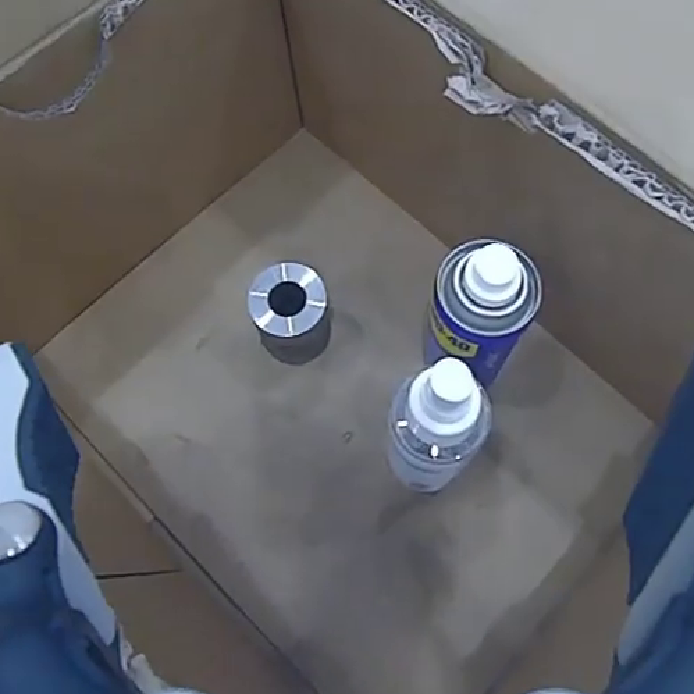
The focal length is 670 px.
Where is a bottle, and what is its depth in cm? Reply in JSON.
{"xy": [438, 420], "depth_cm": 24.7}
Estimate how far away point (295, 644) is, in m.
0.312
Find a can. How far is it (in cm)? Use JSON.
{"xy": [469, 328], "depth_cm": 27.0}
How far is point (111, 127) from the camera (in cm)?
29.8
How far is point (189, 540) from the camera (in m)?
0.330
